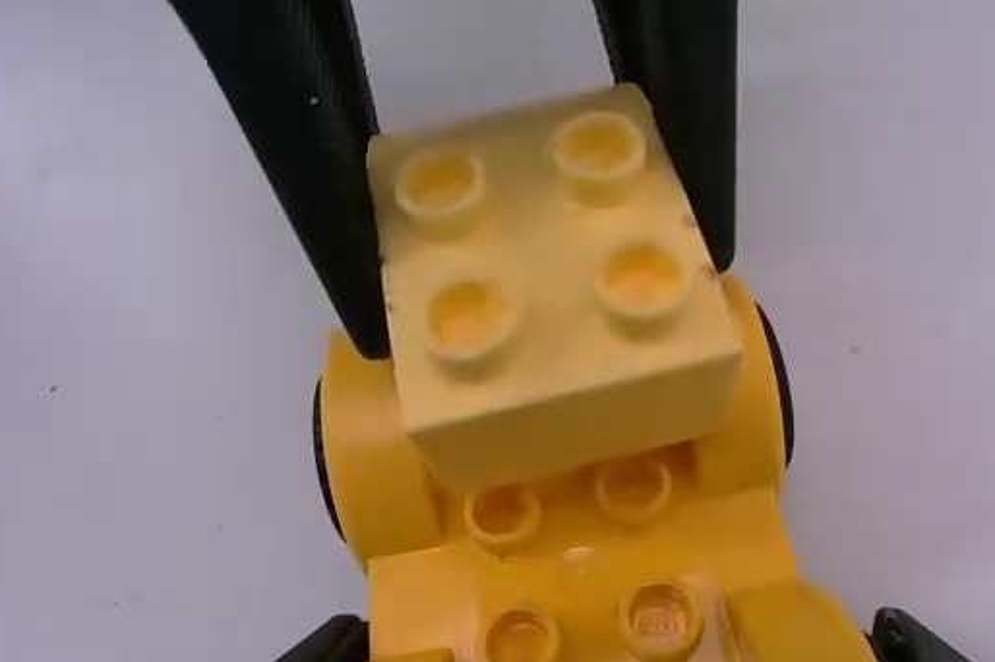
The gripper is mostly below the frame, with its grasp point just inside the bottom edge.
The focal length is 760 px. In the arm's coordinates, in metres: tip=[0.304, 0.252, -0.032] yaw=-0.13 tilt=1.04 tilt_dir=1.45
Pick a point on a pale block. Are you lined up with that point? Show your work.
Pale block: at (552, 273)
Where the gripper would land if lowered straight down: (617, 657)
Error right in the image ≈ -0.005 m
Error up in the image ≈ 0.027 m
Image right, in the arm's axes = (cos(yaw), sin(yaw)) = (cos(-0.13), sin(-0.13)) = (0.992, -0.130)
Image up, in the arm's axes = (-sin(yaw), cos(yaw)) = (0.130, 0.992)
Move = error right × image right + error up × image up = -0.005 × (0.992, -0.130) + 0.027 × (0.130, 0.992) = (-0.001, 0.027) m
New position = tip + move = (0.304, 0.252) + (-0.001, 0.027) = (0.303, 0.279) m
Distance to move = √((-0.001)² + 0.027²) = 0.027 m
Lined up (within 0.02 m)? 0.027 ≥ 0.02, so no
